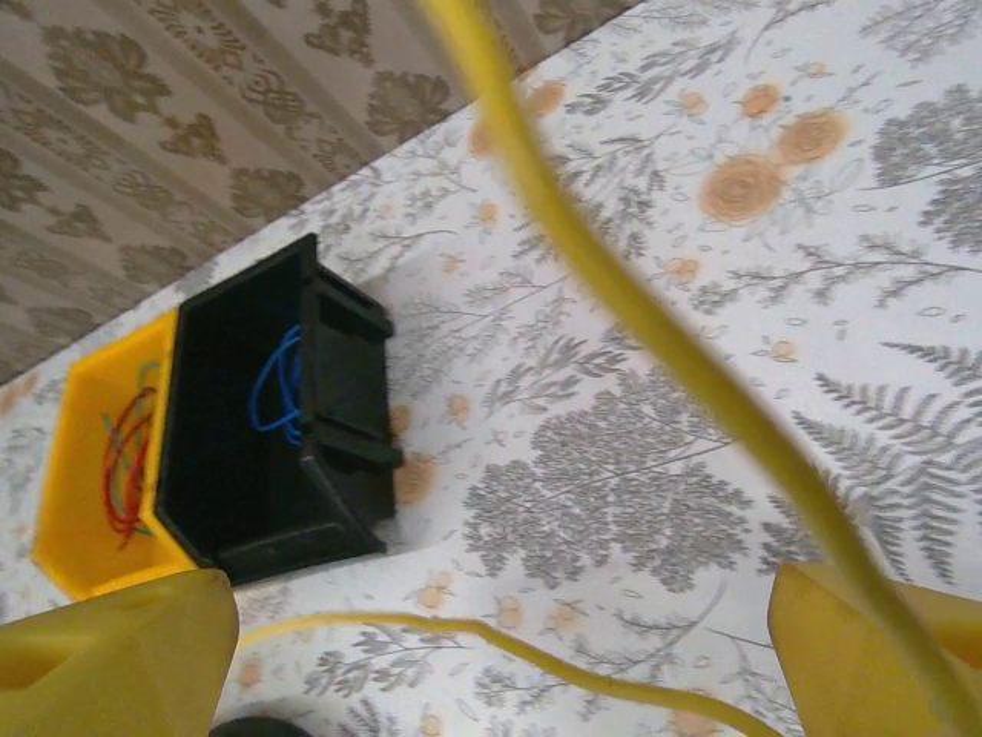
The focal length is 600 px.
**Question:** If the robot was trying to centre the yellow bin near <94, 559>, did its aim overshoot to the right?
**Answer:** yes

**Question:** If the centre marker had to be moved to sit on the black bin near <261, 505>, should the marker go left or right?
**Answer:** left

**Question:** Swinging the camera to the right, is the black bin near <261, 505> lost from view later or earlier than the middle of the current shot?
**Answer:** earlier

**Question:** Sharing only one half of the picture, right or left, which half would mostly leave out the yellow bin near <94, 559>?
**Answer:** right

